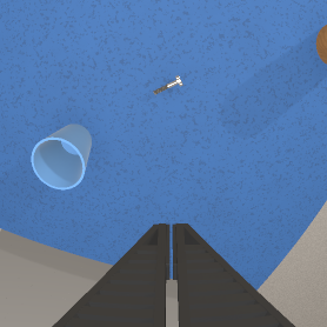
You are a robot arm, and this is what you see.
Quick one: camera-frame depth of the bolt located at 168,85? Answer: 32.7 cm
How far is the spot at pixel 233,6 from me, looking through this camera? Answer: 28.8 cm
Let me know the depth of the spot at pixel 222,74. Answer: 32.9 cm
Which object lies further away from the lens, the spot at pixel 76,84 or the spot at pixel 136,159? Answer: the spot at pixel 136,159
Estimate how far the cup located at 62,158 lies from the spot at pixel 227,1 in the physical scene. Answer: 30.2 cm
